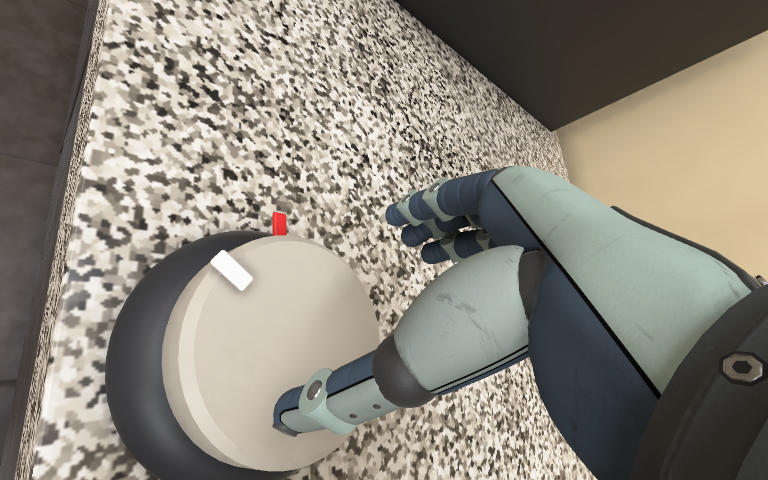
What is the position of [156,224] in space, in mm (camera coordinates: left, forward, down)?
(115, 189, -8)

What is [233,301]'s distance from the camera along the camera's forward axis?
15.5 cm

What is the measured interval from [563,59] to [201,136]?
53.5cm

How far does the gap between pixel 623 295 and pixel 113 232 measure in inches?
7.92

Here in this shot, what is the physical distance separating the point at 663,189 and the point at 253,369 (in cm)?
74.6

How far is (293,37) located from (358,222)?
0.156 metres

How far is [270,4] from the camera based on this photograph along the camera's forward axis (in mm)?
289

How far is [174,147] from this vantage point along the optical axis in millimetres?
206

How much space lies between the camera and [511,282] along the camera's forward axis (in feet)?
0.249

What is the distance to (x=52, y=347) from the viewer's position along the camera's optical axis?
0.150 metres

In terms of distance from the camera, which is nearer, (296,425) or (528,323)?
(528,323)

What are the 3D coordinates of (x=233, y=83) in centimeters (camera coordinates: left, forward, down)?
(9.8, 24.5, -10.2)

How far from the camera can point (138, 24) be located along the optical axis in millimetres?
211

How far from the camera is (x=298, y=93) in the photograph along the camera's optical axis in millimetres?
284

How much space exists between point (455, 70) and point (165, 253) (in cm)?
43.8

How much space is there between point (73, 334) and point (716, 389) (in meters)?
0.202

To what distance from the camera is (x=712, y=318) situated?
2.04 inches

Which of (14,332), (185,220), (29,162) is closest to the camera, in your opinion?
(185,220)

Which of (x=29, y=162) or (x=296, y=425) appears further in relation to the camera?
(x=29, y=162)

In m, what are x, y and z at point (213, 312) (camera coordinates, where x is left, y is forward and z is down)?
(0.067, 0.148, 0.029)

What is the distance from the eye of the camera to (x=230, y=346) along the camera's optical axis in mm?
149

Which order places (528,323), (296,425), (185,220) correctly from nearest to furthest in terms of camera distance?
(528,323) < (296,425) < (185,220)

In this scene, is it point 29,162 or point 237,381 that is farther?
point 29,162
